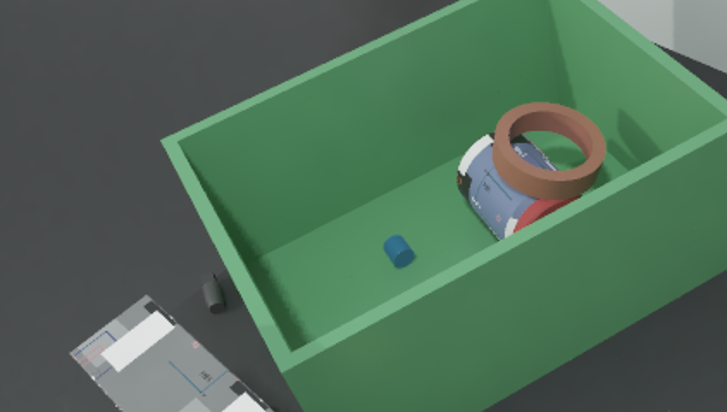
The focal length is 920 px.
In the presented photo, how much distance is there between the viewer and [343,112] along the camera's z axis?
2.928 ft

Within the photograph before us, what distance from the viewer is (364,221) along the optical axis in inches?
37.52

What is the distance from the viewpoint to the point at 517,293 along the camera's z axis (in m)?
0.688

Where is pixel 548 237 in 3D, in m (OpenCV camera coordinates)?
(0.135, 0.022, 0.663)

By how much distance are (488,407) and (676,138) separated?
0.938ft

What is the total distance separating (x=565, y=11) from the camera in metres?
0.879

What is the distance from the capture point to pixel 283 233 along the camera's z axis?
949 mm

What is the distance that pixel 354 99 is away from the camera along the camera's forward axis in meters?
0.888

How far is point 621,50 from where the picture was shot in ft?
2.654

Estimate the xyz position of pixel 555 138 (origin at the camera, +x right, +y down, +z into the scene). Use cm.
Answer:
(20.3, -7.2, 96.7)

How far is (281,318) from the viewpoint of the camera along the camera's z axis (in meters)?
0.890

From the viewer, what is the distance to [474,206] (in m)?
0.867

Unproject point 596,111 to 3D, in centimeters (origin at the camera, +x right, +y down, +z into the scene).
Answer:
(23.5, -9.6, 91.5)
